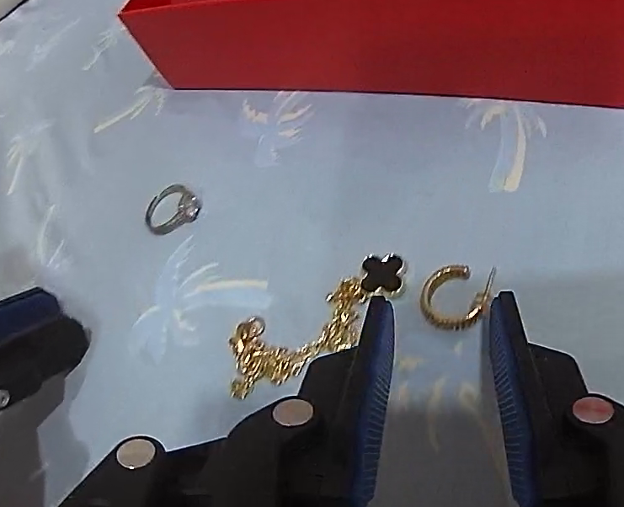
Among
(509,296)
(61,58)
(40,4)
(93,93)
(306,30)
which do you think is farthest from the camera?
(40,4)

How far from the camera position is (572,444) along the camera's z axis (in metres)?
0.069

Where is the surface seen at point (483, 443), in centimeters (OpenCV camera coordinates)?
(3.8, 4.5, 11.2)

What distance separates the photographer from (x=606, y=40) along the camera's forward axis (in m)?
0.121

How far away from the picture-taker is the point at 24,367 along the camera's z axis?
0.142m

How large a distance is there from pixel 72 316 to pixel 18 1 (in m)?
0.462

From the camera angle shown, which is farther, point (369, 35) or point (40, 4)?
point (40, 4)

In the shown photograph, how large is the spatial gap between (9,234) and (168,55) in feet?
0.378

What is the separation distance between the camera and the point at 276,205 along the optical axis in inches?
6.81

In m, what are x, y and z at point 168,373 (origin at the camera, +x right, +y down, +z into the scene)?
(-0.045, 0.037, 0.153)

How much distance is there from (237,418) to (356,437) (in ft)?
0.217

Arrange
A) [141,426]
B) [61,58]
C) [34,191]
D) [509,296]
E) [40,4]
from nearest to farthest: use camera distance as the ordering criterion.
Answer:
[509,296] → [141,426] → [34,191] → [61,58] → [40,4]

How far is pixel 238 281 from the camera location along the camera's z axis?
162 millimetres

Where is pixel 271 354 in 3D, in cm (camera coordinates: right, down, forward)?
(-1.2, 2.8, 14.4)

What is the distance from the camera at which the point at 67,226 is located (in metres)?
0.209

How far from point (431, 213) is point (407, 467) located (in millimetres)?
73

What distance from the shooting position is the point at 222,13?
0.175 metres

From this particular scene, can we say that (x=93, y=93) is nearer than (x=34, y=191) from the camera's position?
No

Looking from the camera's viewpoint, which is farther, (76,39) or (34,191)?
(76,39)

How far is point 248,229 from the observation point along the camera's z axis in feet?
0.563

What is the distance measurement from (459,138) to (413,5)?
0.046m

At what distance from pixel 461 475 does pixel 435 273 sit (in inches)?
2.15

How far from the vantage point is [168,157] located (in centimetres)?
20.8
